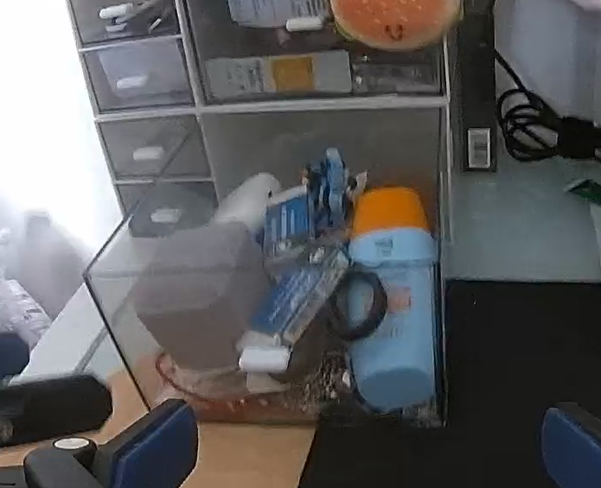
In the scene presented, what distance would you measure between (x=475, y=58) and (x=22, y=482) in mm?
383

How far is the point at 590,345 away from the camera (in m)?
0.288

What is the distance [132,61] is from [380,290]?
21.3 centimetres

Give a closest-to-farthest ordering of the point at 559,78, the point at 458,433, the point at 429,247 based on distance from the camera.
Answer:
the point at 458,433
the point at 429,247
the point at 559,78

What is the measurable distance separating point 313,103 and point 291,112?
0.055 ft

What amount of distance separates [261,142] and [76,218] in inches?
14.56

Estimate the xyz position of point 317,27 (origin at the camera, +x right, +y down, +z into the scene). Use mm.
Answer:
(7, -113, 321)

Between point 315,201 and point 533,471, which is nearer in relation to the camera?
point 533,471

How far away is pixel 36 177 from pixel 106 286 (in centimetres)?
46.2

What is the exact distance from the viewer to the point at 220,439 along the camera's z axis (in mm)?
282

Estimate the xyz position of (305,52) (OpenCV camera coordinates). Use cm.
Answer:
(0.1, -10.5, 34.2)

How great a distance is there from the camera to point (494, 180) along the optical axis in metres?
0.435

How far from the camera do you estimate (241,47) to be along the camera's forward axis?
0.351 metres

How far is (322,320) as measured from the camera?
0.897 ft

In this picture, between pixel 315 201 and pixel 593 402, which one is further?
pixel 315 201

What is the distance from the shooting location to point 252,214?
35.0 cm

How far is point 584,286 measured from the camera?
32.6 centimetres

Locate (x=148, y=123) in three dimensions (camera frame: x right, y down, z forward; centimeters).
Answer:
(-9.6, -7.5, 39.0)

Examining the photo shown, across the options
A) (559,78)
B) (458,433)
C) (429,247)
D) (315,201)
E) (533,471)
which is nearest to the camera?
(533,471)

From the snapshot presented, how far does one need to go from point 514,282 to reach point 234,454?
0.177 metres

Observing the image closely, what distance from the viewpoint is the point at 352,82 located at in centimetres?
34.5

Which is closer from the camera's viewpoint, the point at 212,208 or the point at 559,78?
the point at 212,208

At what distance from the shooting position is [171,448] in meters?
0.113
